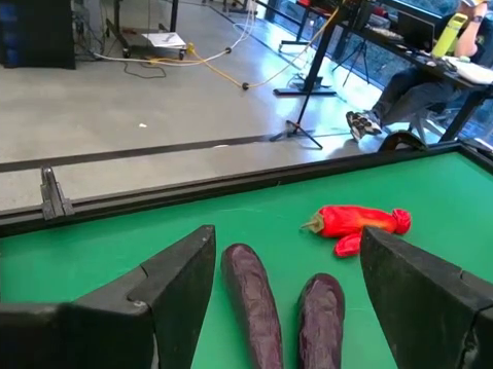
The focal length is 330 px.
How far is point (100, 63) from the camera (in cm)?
243.3
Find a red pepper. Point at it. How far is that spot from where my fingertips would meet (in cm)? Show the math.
Where the fingertips would meet: pixel (281, 245), depth ≈ 11.0 cm
Red pepper: pixel (338, 221), depth ≈ 40.0 cm
Forward = object depth − fingertip depth = 40.0 − 11.0 = 29.0 cm
Right of the fingertips ≈ 9.4 cm
Down from the fingertips ≈ 2.2 cm
Total distance = √(forward² + right² + down²) = √(29.0² + 9.4² + 2.2²) = 30.6 cm
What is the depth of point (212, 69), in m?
2.776
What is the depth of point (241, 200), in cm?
43.0
